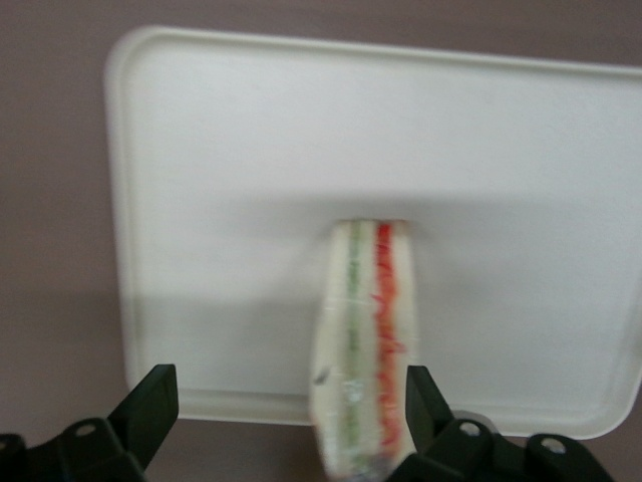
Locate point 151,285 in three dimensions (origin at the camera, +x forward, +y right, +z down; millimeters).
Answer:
(276, -122, 28)

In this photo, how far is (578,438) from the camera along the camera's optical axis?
31.6 centimetres

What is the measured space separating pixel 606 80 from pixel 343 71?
0.538 feet

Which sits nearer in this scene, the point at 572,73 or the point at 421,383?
the point at 421,383

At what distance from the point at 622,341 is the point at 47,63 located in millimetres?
440

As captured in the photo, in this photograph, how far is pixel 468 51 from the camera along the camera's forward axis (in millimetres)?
237

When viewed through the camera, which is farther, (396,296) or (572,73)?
(572,73)

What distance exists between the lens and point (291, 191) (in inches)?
10.20

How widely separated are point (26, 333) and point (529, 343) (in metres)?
0.376

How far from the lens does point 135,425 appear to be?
0.116 metres

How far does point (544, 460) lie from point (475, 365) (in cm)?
21.9

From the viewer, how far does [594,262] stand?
0.275 metres

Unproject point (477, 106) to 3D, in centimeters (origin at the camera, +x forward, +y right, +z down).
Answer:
(24.6, 9.8, -8.8)

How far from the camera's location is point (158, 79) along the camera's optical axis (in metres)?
0.239

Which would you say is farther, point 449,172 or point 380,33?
point 449,172

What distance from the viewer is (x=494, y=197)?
262 millimetres

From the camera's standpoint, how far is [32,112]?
0.806 ft

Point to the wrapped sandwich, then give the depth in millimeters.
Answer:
[362,342], 210 millimeters
